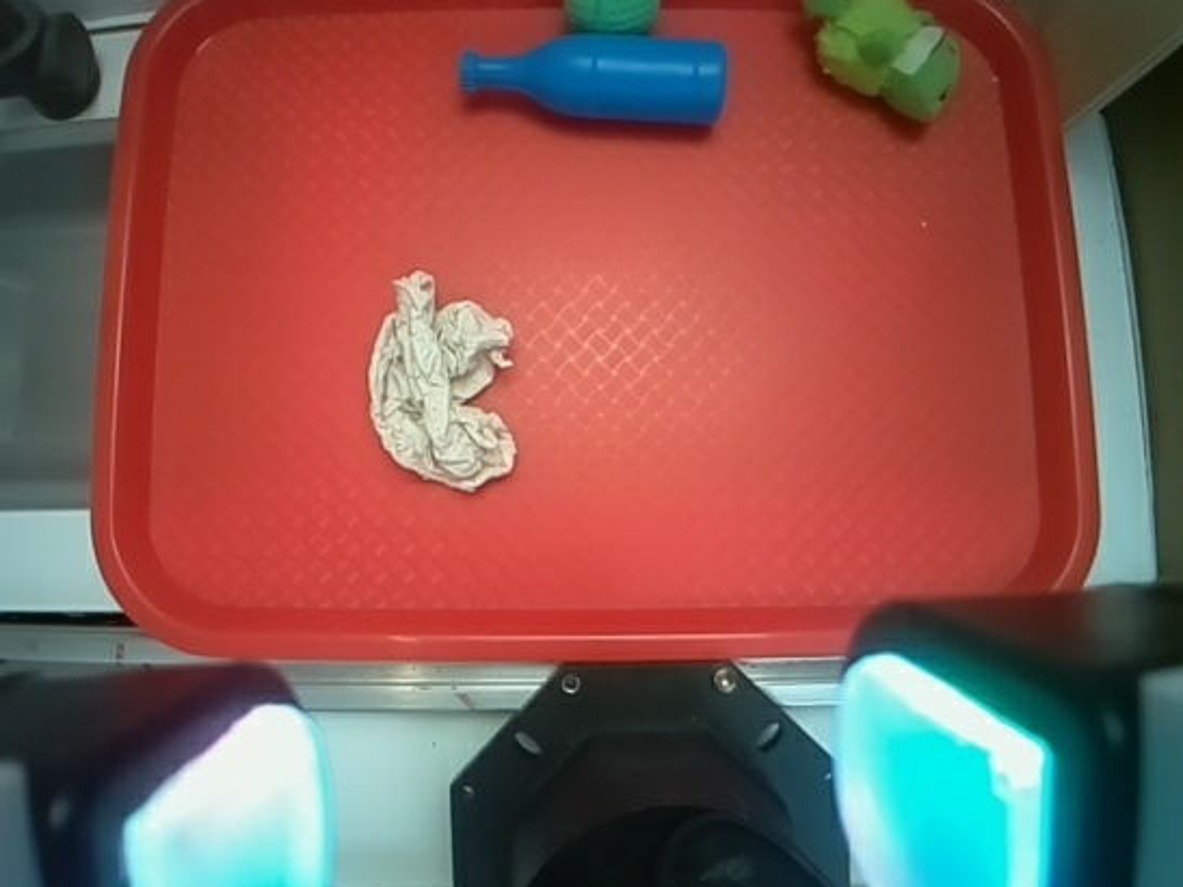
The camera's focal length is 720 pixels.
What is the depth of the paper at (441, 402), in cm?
29.9
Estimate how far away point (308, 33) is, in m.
0.31
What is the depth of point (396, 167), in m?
0.31
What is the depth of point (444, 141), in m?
0.31
